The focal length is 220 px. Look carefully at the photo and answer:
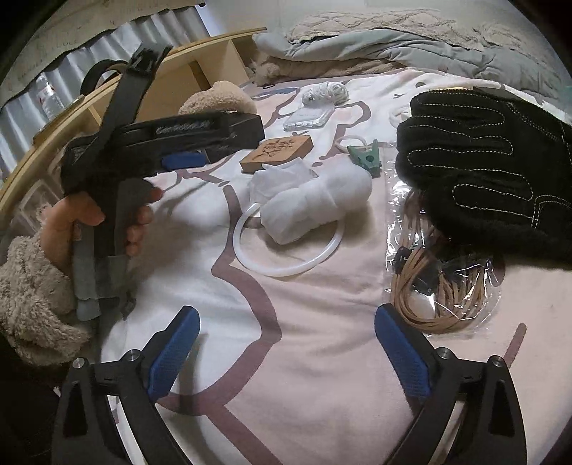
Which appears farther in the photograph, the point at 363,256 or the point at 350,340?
the point at 363,256

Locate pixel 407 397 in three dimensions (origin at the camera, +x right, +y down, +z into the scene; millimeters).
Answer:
(47, 60, 63)

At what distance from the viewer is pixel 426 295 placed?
0.296 feet

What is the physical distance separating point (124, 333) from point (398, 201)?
0.771ft

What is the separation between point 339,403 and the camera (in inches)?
2.81

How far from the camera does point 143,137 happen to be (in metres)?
0.103

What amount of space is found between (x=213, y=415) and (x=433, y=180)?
16.7cm

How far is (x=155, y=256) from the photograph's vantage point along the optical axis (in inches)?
7.40

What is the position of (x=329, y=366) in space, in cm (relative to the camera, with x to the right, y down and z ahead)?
(1.8, 5.1, 8.3)

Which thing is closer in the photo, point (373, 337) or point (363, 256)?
point (373, 337)

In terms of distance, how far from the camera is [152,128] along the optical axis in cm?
10.4

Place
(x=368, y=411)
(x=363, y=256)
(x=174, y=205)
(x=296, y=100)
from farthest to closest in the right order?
(x=296, y=100) → (x=174, y=205) → (x=363, y=256) → (x=368, y=411)

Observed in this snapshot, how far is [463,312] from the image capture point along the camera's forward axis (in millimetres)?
76

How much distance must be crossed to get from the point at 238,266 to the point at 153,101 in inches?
39.32

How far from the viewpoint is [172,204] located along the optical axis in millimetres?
250

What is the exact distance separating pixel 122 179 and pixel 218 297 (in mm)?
100

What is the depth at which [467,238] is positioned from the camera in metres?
0.087

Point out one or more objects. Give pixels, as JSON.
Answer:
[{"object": "black glove", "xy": [493, 161]}, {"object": "white ring", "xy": [247, 265]}, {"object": "wooden shelf", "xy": [200, 61]}]
